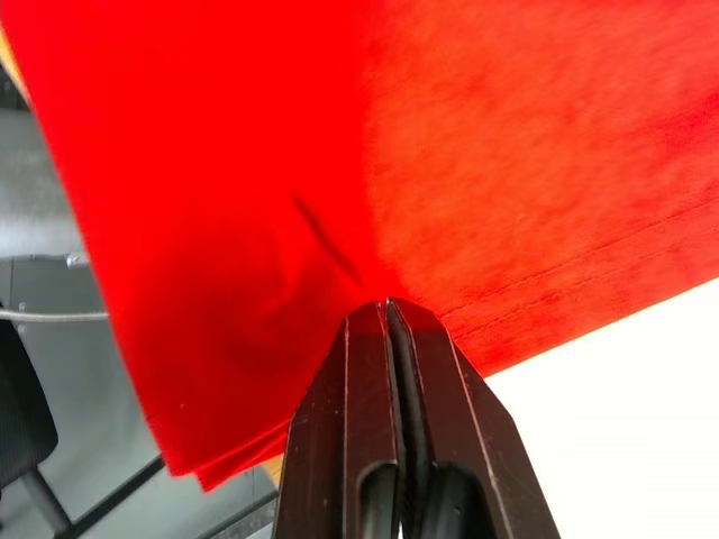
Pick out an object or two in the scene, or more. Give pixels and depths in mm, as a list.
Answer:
- hem [530,301]: 104 mm

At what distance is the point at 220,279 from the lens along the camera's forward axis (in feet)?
0.318

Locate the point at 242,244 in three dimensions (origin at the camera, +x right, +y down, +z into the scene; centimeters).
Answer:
(-2.6, -0.5, 9.8)

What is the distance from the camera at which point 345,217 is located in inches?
4.10

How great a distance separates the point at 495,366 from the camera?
0.102 meters

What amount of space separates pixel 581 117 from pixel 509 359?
0.198 feet

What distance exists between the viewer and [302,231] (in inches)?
3.94

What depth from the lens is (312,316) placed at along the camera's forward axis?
0.334 ft

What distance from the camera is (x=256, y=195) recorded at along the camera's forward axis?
98 millimetres

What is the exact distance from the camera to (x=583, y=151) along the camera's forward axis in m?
0.105

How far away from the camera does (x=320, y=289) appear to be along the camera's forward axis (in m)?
0.102

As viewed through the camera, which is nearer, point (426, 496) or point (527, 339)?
point (426, 496)

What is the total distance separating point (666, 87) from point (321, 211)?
0.291 ft

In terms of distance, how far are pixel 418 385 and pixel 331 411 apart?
1.3 centimetres

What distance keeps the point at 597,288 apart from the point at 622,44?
0.059m

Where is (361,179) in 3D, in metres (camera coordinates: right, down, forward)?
(0.000, -0.020, 0.103)

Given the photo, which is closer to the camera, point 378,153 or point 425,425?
point 425,425
